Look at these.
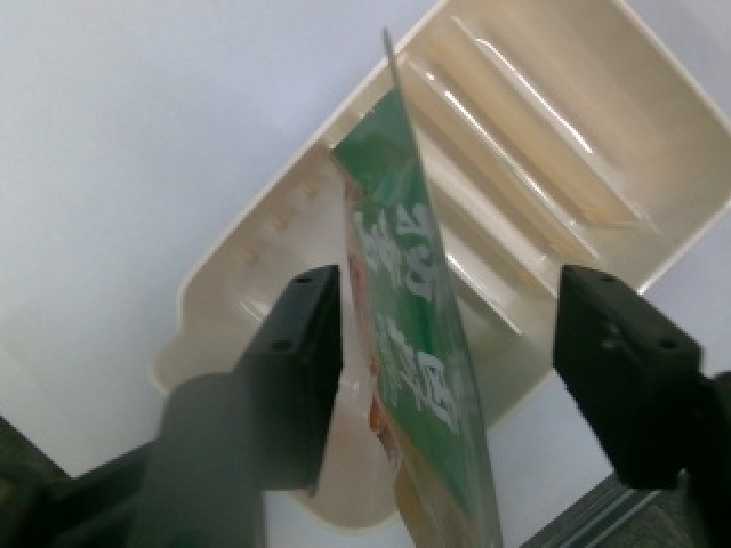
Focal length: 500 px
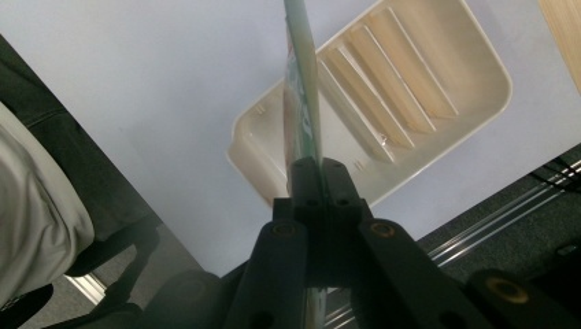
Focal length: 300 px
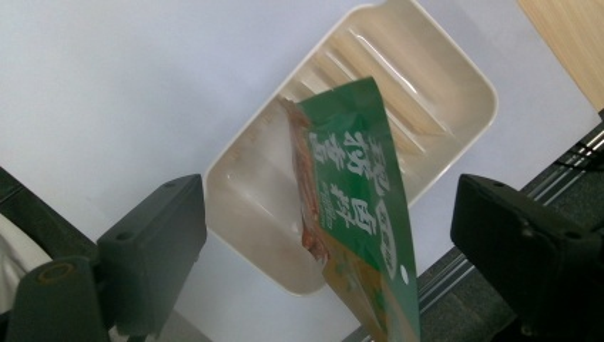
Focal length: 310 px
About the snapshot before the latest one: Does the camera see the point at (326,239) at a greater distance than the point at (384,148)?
No

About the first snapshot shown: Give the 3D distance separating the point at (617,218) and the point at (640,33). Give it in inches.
~3.5 inches

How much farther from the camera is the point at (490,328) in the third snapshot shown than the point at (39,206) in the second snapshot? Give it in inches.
29.4 inches

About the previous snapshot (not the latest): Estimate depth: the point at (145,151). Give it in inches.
~14.2 inches

